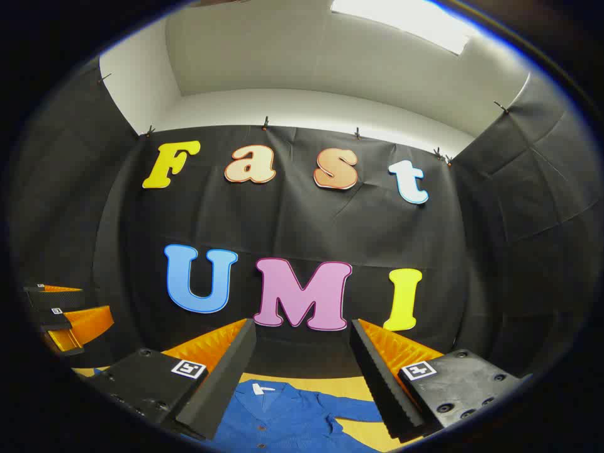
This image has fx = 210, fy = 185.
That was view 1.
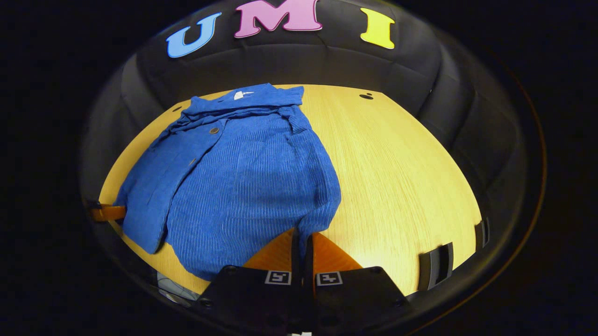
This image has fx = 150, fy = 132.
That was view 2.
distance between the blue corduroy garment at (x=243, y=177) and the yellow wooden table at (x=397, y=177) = 23 cm
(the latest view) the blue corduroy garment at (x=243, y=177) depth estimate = 20 cm
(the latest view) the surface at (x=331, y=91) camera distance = 50 cm
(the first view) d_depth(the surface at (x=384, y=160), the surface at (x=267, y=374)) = 35 cm
